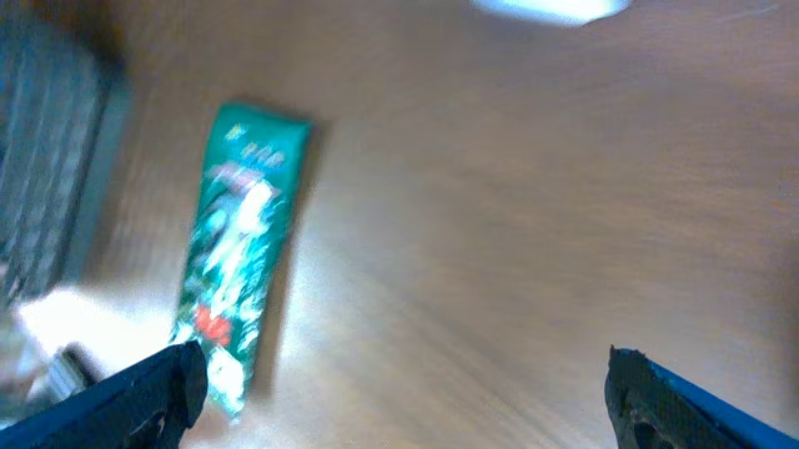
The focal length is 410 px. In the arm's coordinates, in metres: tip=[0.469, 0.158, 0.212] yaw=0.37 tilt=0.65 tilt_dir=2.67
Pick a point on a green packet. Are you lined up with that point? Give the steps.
Green packet: at (256, 141)
Going straight down, the gripper lands at: (535, 283)
Gap right in the picture ≈ -0.251 m
Gap up in the picture ≈ 0.124 m
Picture right, in the arm's axes = (cos(yaw), sin(yaw)) = (cos(0.37), sin(0.37)) = (0.932, 0.362)
Picture up, in the arm's axes = (-sin(yaw), cos(yaw)) = (-0.362, 0.932)
Move = gap right * picture right + gap up * picture up = -0.251 * (0.932, 0.362) + 0.124 * (-0.362, 0.932) = (-0.279, 0.025) m
Goal = tip + move = (0.469, 0.158) + (-0.279, 0.025) = (0.190, 0.183) m
Length of the move = sqrt((-0.279)^2 + 0.025^2) = 0.280 m
Lined up (within 0.02 m)? 0.280 >= 0.02, so no
